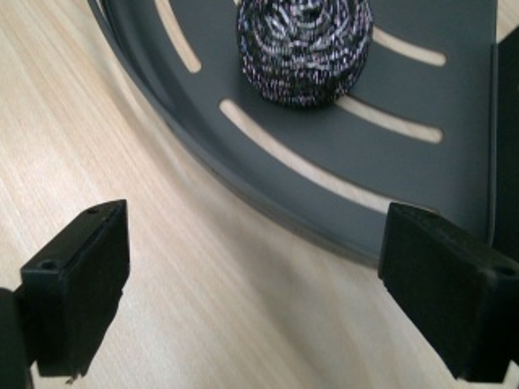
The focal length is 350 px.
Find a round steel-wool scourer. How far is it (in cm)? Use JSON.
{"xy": [302, 36], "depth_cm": 14.3}
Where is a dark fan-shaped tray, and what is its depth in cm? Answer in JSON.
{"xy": [482, 175], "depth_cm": 16.6}
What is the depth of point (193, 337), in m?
0.17
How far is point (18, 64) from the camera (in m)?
0.20
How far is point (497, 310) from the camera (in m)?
0.06
